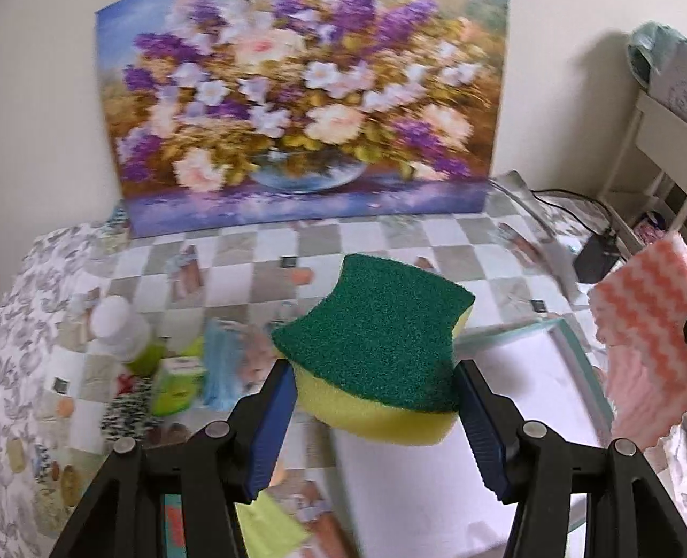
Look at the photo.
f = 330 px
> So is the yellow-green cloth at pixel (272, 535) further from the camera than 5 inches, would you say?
yes
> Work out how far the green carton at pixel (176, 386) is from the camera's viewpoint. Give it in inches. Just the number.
10.6
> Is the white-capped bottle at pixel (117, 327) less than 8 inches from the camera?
no
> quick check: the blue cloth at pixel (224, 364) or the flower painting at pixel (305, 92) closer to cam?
blue cloth
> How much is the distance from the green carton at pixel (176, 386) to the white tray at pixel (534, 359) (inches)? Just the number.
15.3
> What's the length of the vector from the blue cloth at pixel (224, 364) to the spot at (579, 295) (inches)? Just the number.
17.9
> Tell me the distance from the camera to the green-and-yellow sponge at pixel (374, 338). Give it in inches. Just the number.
4.9
